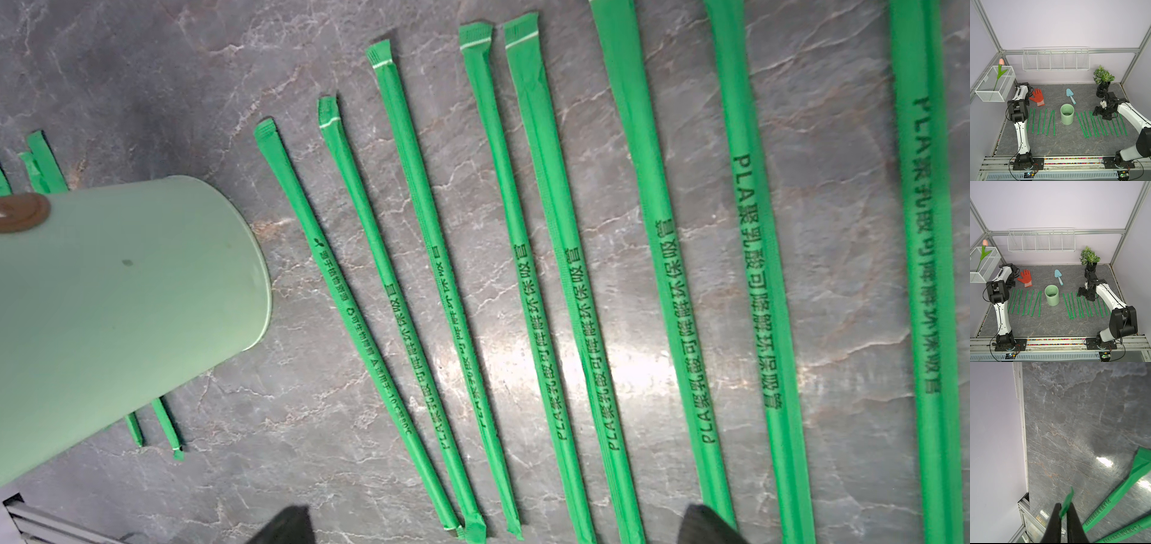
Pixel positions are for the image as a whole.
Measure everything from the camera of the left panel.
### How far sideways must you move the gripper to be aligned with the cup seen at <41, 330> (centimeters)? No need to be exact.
left by 17 centimeters

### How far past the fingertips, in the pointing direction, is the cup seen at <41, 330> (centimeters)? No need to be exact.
7 centimeters

